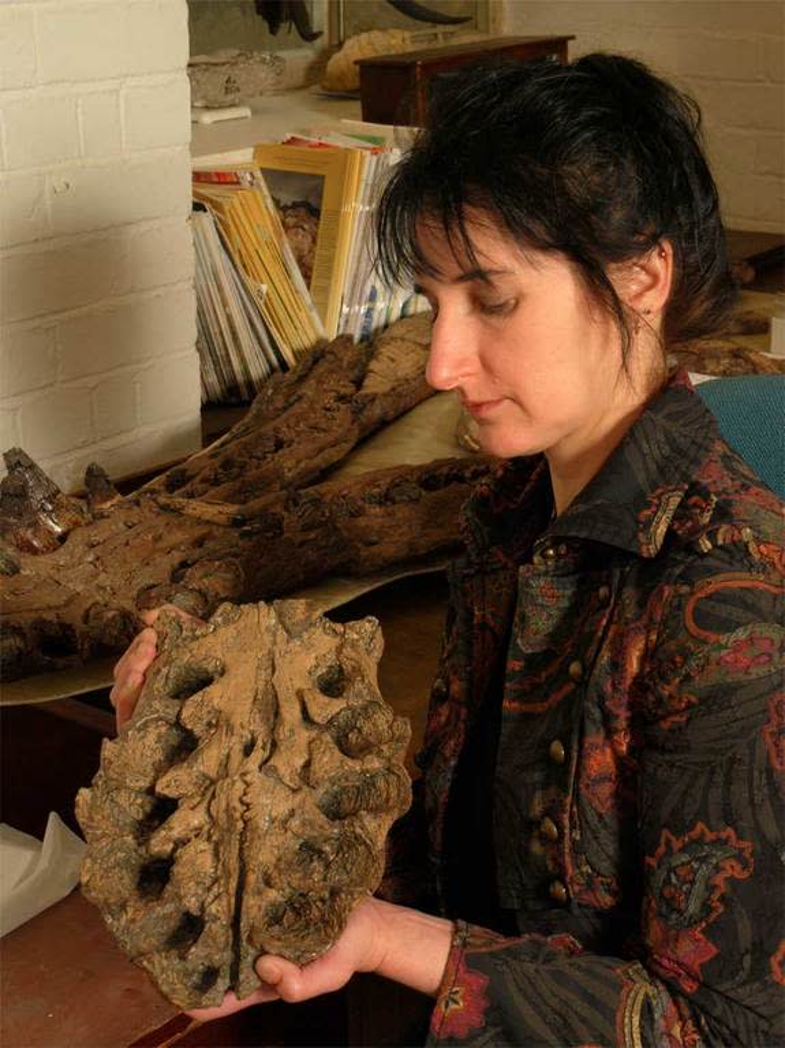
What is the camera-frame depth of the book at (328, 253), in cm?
283.0
